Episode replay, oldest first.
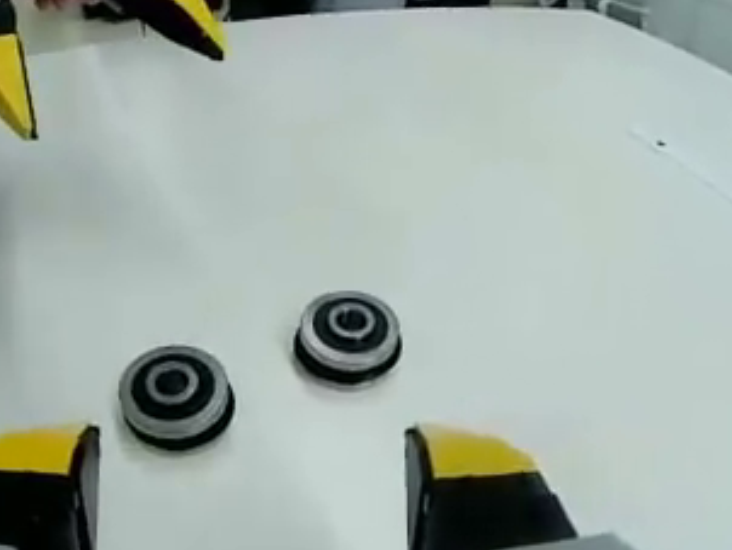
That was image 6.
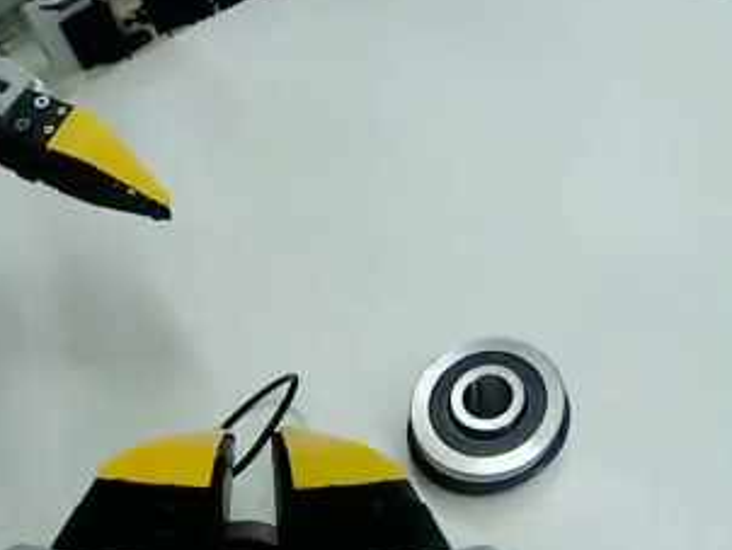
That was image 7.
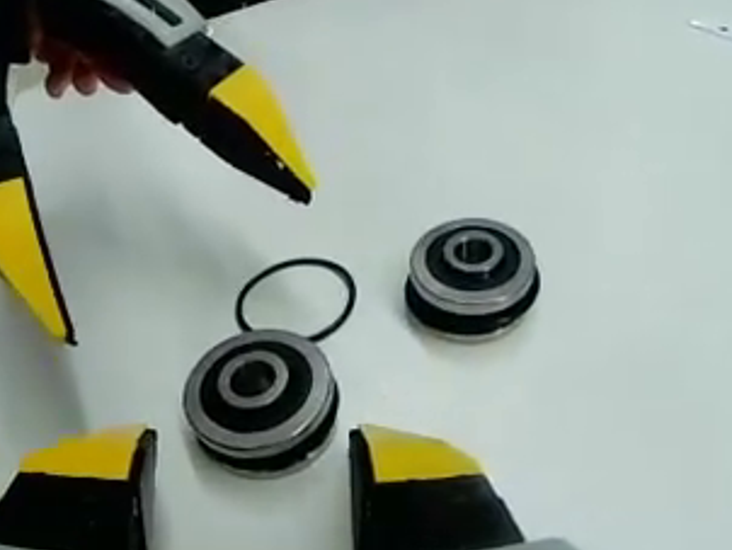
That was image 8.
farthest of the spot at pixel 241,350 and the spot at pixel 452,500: the spot at pixel 241,350
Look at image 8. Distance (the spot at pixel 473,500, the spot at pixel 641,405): 88 mm
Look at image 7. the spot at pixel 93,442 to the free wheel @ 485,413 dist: 135 mm
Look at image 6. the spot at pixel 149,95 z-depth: 409 mm
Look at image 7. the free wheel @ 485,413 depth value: 128 mm
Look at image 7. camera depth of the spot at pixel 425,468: 132 mm
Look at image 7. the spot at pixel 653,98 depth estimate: 229 mm
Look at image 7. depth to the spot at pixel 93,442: 163 mm
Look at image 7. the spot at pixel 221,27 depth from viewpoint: 486 mm
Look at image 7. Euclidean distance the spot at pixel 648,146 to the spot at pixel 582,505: 159 mm
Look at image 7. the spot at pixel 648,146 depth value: 206 mm
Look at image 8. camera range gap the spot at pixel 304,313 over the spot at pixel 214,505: 53 mm
